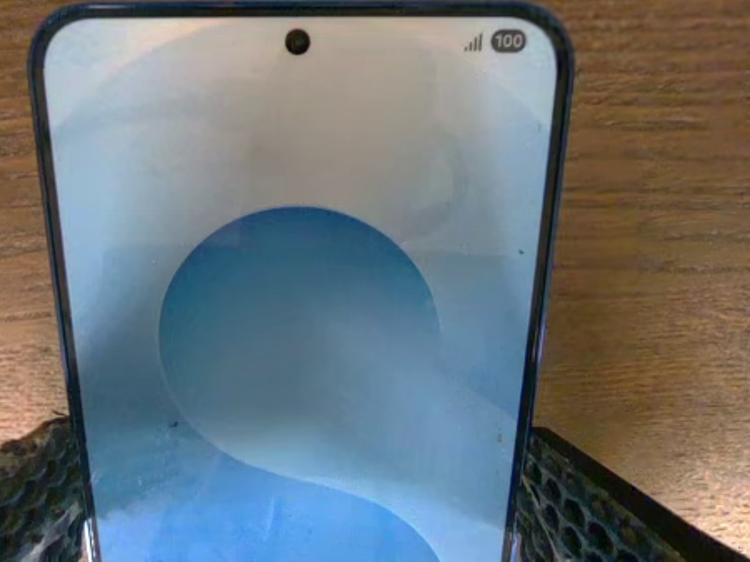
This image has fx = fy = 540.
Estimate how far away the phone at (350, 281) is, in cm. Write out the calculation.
Real size: about 7.4 cm
Edge pixels: (54, 281), (547, 281)
Size in the image = 547 - 54 = 493 px
Depth = focal length * real size / size in the image = 540 * 7.4 / 493 = 8.1 cm
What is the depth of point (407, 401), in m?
0.085
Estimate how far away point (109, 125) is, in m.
0.075
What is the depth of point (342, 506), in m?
0.090
